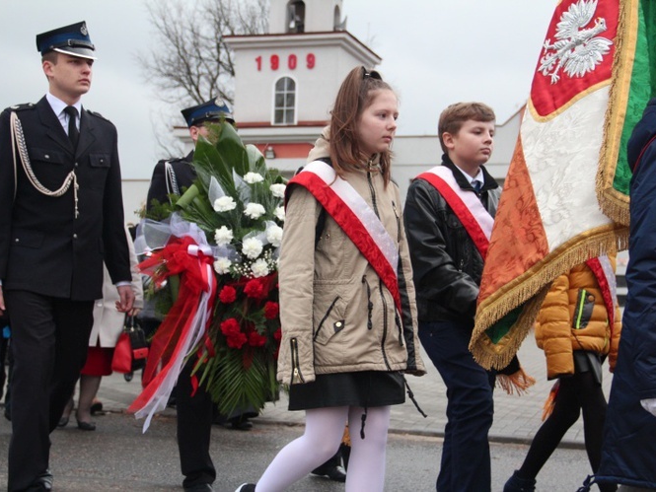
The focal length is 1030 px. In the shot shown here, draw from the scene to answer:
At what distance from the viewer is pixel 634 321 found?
3.15 meters

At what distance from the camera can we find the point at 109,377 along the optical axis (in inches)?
466

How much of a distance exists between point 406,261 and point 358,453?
0.88 metres

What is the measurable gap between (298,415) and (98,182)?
154 inches

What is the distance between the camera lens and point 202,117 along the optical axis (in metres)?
7.14

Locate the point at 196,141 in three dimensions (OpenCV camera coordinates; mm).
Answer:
(-804, -641, 6278)

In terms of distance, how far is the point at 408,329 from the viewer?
4.44m

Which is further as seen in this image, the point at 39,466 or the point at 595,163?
the point at 39,466

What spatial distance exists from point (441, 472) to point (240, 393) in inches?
45.4

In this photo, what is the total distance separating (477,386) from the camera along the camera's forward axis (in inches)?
193

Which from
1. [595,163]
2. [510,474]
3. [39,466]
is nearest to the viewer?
[595,163]

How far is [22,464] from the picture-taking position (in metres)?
5.08

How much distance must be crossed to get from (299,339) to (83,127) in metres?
2.22

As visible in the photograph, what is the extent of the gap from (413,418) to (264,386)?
11.7 feet

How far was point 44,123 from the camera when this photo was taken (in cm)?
546

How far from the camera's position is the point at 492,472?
6.70 m

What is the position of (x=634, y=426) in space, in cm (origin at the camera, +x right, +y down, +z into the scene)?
(94, 56, 317)

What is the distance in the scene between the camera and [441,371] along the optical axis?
5.11m

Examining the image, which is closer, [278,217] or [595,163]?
[595,163]

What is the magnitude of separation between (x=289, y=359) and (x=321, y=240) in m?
0.56

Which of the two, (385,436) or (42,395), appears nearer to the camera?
(385,436)

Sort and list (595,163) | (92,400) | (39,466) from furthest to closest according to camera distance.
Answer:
1. (92,400)
2. (39,466)
3. (595,163)

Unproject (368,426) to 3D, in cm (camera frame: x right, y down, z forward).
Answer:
(17, 75, 427)
